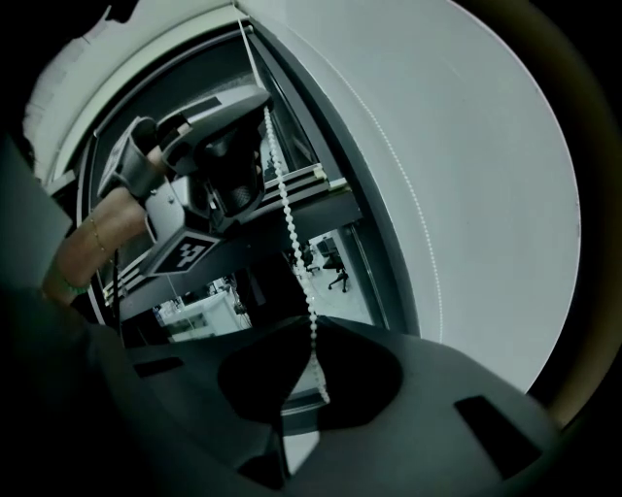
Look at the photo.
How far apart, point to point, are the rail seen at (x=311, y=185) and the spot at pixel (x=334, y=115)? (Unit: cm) 14.5cm
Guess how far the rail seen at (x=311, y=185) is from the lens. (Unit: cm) 25.7cm
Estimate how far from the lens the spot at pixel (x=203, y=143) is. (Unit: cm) 8.7cm
